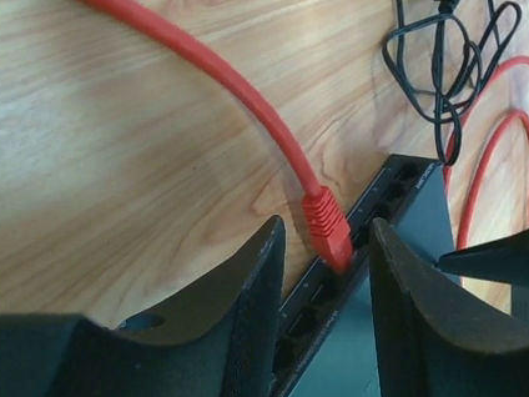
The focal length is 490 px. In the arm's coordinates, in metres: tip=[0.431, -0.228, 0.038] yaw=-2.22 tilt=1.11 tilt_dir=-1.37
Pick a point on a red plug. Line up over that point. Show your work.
Red plug: at (330, 231)
Spot straight below the gripper: (259, 216)
Offset right in the picture ≈ 0.020 m
Offset up in the picture ≈ -0.007 m
Picture right, in the arm's axes = (cos(yaw), sin(yaw)) = (cos(-2.22), sin(-2.22)) = (-0.605, -0.797)
Picture up, in the arm's axes = (-sin(yaw), cos(yaw)) = (0.797, -0.605)
Move = offset right × picture right + offset up × picture up = 0.020 × (-0.605, -0.797) + (-0.007) × (0.797, -0.605) = (-0.018, -0.012) m
New position = tip + move = (0.431, -0.228) + (-0.018, -0.012) = (0.413, -0.240) m
Length of the move = √((-0.018)² + (-0.012)²) = 0.022 m
Lined up already (within 0.02 m)? 0.022 ≥ 0.02, so no
